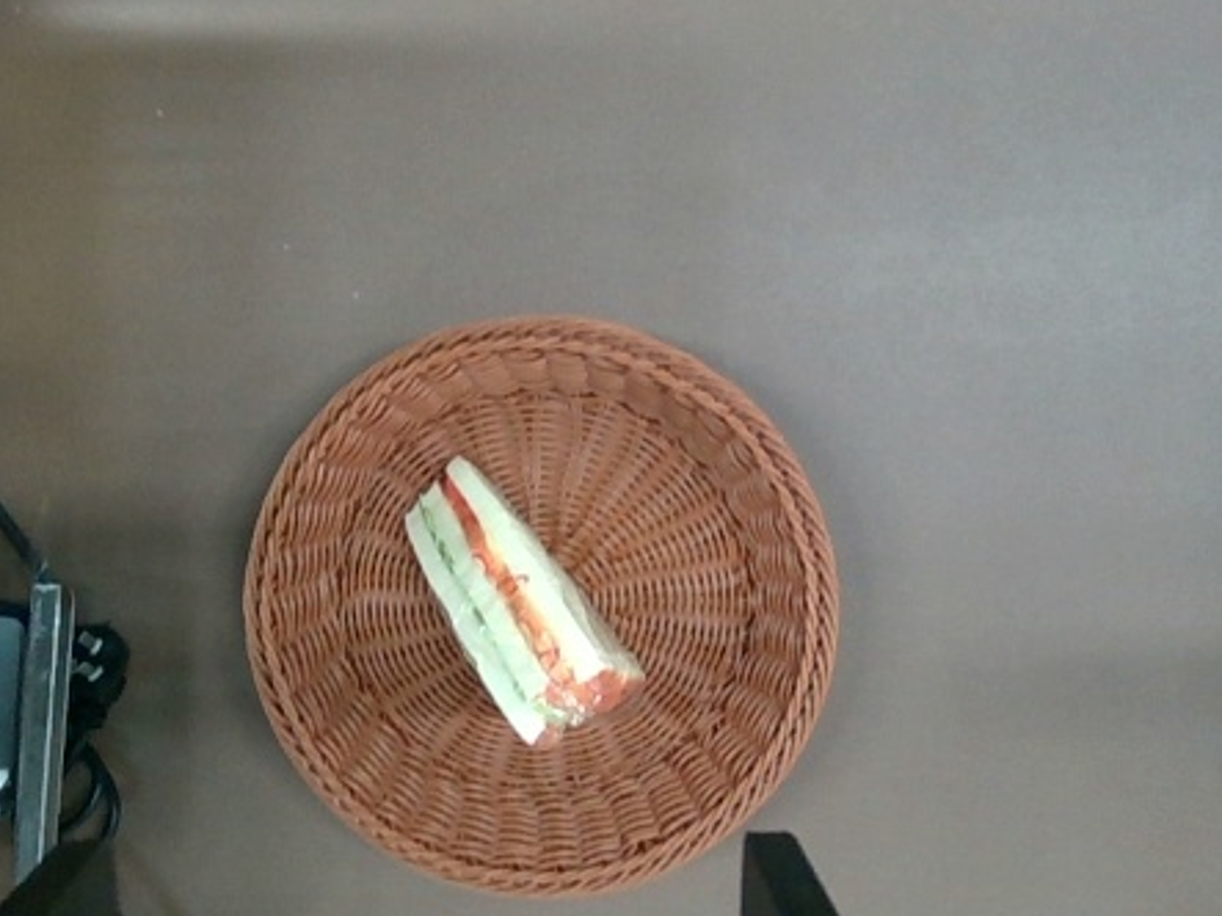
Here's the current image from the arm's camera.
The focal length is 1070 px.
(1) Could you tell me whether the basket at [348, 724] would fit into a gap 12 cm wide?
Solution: No.
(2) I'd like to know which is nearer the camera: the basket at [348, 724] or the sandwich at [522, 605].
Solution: sandwich
